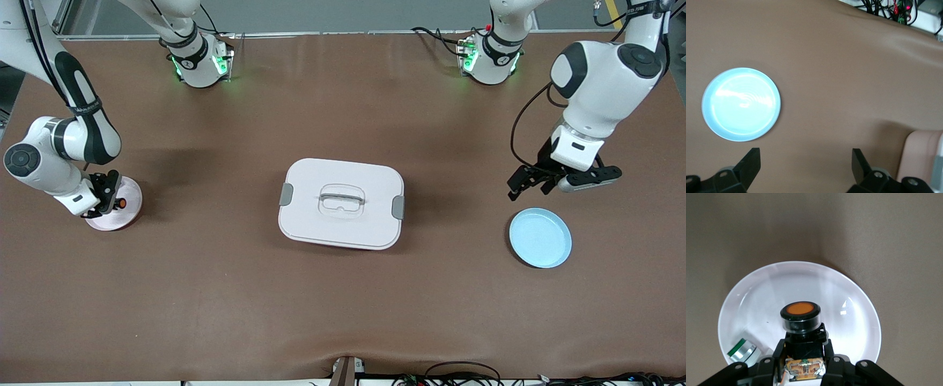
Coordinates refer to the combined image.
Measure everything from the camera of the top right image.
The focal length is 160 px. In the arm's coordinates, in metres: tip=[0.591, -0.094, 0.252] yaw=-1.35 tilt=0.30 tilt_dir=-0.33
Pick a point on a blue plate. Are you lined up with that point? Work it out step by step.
Blue plate: pixel (740, 103)
Going straight down, the gripper lands at: (797, 137)
Error right in the image ~ -0.145 m
Error up in the image ~ 0.090 m
Image right, in the arm's axes = (cos(yaw), sin(yaw)) = (cos(-1.35), sin(-1.35)) = (0.219, -0.976)
Image up, in the arm's axes = (-sin(yaw), cos(yaw)) = (0.976, 0.219)
Move = error right * image right + error up * image up = -0.145 * (0.219, -0.976) + 0.090 * (0.976, 0.219) = (0.056, 0.161) m
New position = tip + move = (0.591, -0.094) + (0.056, 0.161) = (0.647, 0.067) m
Length of the move = sqrt(0.056**2 + 0.161**2) = 0.170 m
Lined up (within 0.02 m)? 0.170 >= 0.02, so no
